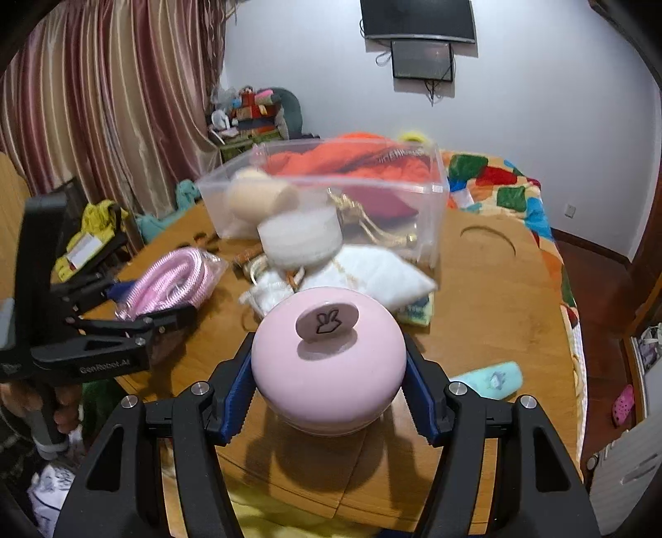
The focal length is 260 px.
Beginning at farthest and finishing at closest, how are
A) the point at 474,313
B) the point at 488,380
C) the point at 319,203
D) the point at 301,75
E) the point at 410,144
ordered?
1. the point at 301,75
2. the point at 410,144
3. the point at 319,203
4. the point at 474,313
5. the point at 488,380

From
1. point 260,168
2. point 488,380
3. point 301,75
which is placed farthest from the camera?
point 301,75

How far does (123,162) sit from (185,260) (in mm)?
1761

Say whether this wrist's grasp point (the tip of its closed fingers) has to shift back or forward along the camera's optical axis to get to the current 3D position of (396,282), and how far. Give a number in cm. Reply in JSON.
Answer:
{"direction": "forward", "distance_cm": 1.9}

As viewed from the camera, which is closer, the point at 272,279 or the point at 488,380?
the point at 488,380

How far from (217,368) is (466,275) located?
214 millimetres

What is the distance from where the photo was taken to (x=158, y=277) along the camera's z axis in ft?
0.61

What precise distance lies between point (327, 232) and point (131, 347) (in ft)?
0.50

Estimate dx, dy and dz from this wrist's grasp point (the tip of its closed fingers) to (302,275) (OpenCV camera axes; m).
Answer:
(-0.018, -0.036, 0.052)

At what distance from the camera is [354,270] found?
175 millimetres

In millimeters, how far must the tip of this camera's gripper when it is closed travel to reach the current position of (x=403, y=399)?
61

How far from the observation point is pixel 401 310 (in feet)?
0.59

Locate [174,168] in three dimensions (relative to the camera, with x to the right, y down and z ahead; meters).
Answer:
(-1.196, -0.838, 1.638)

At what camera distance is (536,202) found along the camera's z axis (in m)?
0.53

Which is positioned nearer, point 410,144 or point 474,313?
point 474,313

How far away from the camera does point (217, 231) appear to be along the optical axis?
0.29m

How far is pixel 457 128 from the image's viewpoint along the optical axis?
1353mm

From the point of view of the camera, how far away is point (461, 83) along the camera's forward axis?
44.49 inches

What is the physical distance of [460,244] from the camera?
245mm

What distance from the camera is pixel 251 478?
106mm

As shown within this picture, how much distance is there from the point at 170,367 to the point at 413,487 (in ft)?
0.61

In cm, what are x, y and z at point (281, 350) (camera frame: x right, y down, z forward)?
(-1.6, 2.6, 8.5)

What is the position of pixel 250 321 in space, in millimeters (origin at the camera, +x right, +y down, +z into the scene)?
(-60, 37, 194)

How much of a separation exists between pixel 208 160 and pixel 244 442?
2114mm

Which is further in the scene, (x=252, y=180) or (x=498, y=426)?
(x=252, y=180)

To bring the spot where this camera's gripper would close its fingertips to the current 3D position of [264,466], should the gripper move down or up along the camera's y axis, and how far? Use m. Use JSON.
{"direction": "down", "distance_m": 0.071}

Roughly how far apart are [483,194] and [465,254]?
58.4 centimetres
